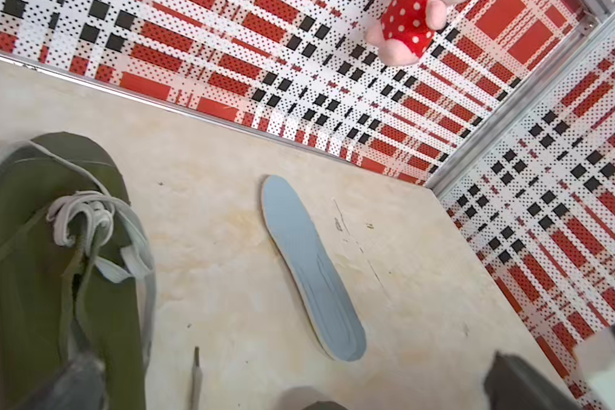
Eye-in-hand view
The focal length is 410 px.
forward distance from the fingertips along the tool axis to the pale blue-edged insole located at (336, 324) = 24cm
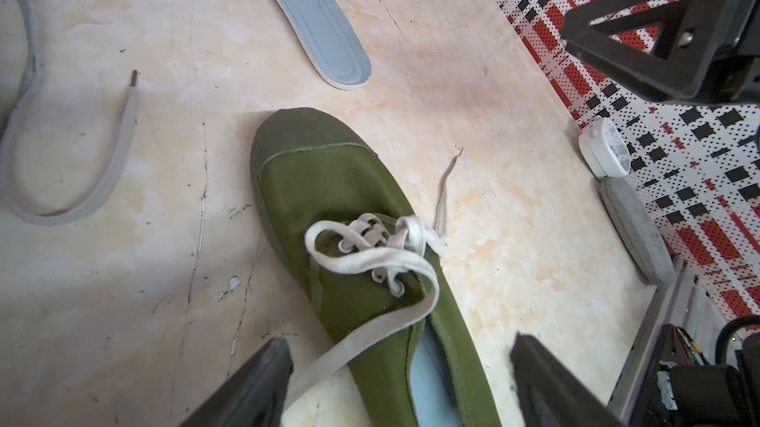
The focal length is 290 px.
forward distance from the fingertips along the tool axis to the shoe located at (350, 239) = 7cm
